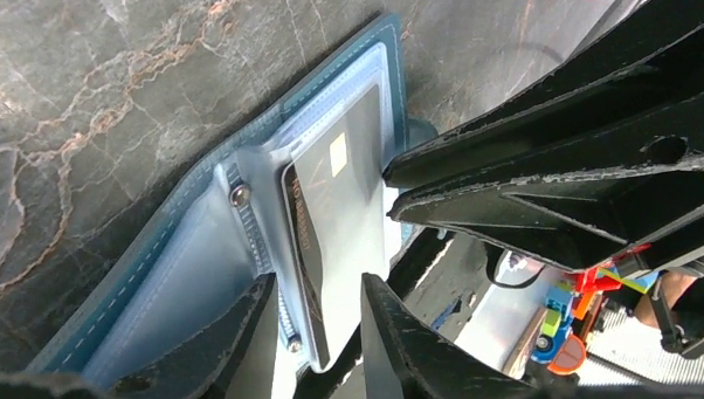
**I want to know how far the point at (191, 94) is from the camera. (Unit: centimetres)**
It's roughly 11cm from the lens.

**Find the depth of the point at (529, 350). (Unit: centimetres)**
Maybe 73cm.

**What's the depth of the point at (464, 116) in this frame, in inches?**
About 10in from the camera.

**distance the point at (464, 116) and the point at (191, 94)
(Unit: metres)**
0.17m

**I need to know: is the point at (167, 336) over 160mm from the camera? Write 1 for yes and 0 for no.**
0

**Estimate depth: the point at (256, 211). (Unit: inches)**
It's roughly 5in from the lens.

